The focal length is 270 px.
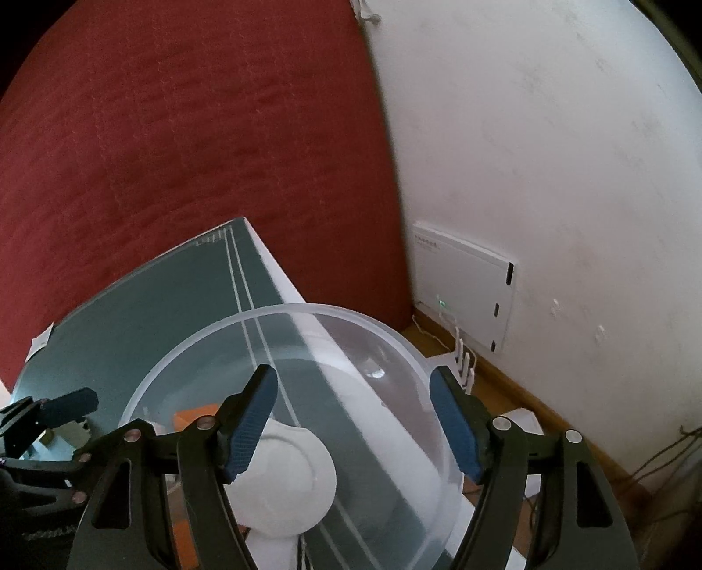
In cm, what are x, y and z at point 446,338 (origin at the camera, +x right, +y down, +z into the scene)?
(37.1, 15.8, 101.7)

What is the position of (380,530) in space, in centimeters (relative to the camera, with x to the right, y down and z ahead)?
(1.4, 12.0, 10.1)

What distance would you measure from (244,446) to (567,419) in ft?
3.10

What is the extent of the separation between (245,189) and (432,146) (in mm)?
509

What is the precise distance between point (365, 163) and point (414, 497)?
0.81 metres

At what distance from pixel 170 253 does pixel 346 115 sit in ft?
1.92

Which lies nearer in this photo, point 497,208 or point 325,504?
point 325,504

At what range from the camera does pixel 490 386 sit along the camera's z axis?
34.65 inches

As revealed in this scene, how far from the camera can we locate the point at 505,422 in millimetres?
71

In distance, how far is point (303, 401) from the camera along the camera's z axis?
179mm

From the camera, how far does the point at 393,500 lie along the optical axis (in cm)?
11.5

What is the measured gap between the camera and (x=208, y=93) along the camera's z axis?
434mm

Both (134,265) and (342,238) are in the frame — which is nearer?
(134,265)

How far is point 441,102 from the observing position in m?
0.52

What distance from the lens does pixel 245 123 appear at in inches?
20.53

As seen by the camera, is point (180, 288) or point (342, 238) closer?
point (180, 288)

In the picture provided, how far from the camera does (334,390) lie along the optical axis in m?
0.18

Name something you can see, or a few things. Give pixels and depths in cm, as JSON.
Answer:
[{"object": "bowl", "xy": [395, 342], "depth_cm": 16.8}, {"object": "white lid", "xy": [290, 482], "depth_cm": 11.1}, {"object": "white wall box", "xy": [465, 285], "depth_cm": 79.6}]
